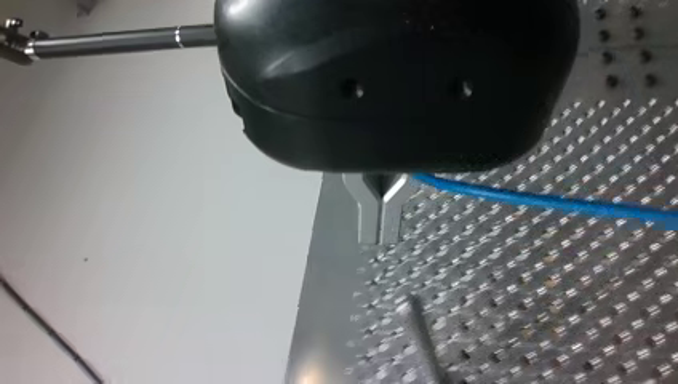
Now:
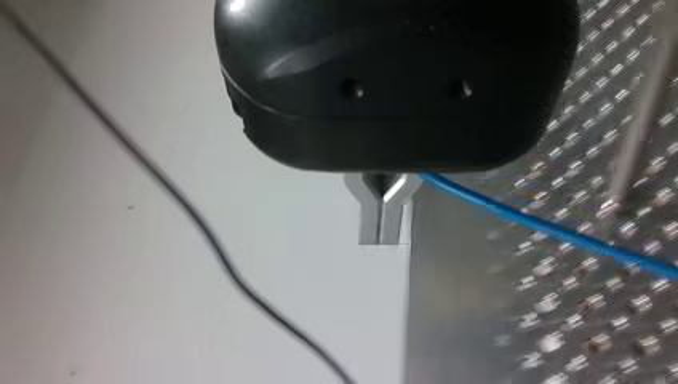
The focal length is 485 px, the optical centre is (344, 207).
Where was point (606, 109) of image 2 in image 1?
[439, 299]
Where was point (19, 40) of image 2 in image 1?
out of view
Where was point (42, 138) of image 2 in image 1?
out of view
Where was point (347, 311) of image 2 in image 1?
out of view
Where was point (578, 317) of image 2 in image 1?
out of view
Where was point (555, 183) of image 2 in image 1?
[392, 360]
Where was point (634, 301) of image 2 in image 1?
out of view
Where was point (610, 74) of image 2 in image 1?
[447, 267]
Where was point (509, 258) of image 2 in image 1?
out of view
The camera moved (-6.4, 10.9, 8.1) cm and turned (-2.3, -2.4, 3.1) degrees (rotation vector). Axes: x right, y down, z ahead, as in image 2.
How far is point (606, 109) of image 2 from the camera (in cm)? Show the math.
Same point in image 1: (439, 299)
Lens distortion: small
Corrected for the turn = (439, 299) rotated by (2.3, 2.4, -3.1) degrees = (464, 274)
Parallax in y = 274 - 109 = 165 px
Pixels from centre = 274 - 207 = 67 px
Depth = (focal length * move down - pixels from centre * move ahead) / parallax = (485 * 10.9 - 67 * 8.1) / 165 = (5286.5 - 542.7) / 165 = 4743.8 / 165 = 28.8 cm
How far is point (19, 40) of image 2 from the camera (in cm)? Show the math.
Same point in image 1: out of view, so can't triangulate
Depth ~ 52.8 cm
